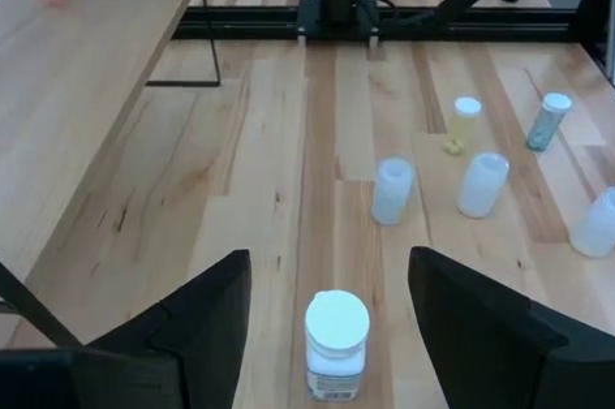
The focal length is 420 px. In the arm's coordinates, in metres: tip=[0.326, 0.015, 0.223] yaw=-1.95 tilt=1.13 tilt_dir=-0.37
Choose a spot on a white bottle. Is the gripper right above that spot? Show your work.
White bottle: at (335, 344)
Going straight down, the gripper lands: below the image
Error right in the image: about 0.012 m
Error up in the image: about 0.048 m
Image right, in the arm's axes = (cos(yaw), sin(yaw)) = (cos(-1.95), sin(-1.95)) = (-0.370, -0.929)
Image up, in the arm's axes = (-sin(yaw), cos(yaw)) = (0.929, -0.370)
Move = error right * image right + error up * image up = 0.012 * (-0.370, -0.929) + 0.048 * (0.929, -0.370) = (0.040, -0.029) m
Target = tip + move = (0.326, 0.015) + (0.040, -0.029) = (0.366, -0.014) m
Distance to move = sqrt(0.040^2 + (-0.029)^2) = 0.049 m
Lined up (within 0.02 m)? 0.049 >= 0.02, so no
